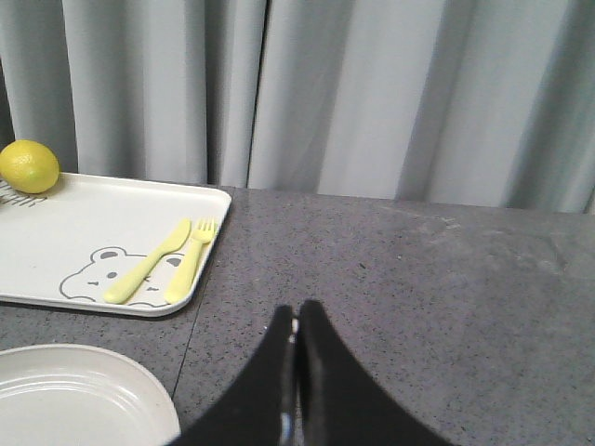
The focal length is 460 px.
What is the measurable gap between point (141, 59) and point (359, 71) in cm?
30.1

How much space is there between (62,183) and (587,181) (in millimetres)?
765

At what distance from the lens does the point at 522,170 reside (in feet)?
2.32

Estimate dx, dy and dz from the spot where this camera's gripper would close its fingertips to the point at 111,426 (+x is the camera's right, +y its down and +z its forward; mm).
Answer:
(-128, 114, 198)

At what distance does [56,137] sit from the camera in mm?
696

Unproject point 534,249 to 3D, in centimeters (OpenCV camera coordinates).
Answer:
(31.2, 4.9, 60.2)

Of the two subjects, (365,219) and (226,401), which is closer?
(226,401)

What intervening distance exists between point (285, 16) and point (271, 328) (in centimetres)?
55.1

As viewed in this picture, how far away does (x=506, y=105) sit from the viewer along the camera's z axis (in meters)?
0.66

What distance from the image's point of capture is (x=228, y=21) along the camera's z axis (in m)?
0.60

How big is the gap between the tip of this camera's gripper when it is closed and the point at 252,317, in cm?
32.3

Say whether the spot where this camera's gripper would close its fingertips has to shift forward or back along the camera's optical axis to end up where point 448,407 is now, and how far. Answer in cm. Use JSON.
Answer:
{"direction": "forward", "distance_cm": 24.2}

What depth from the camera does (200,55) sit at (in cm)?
61.1

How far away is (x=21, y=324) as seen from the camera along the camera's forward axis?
0.40m

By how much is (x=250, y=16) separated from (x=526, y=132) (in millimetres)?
422

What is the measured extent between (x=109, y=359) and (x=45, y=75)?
487mm

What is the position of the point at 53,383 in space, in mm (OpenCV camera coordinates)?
(-174, 123, 333)

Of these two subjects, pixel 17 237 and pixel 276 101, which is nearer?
pixel 17 237

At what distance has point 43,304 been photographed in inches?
16.05

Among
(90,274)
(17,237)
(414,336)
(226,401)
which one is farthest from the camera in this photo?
(17,237)

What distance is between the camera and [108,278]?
0.46m

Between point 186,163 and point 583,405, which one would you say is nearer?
point 583,405

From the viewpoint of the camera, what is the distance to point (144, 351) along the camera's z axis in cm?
38.1

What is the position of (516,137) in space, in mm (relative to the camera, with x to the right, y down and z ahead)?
(321, -109, 668)

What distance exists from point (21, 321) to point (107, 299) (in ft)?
0.23

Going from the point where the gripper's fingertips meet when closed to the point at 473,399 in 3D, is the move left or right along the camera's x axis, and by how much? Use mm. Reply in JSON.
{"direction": "right", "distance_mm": 140}

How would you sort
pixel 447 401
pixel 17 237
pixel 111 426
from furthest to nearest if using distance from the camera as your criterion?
pixel 17 237 > pixel 447 401 > pixel 111 426
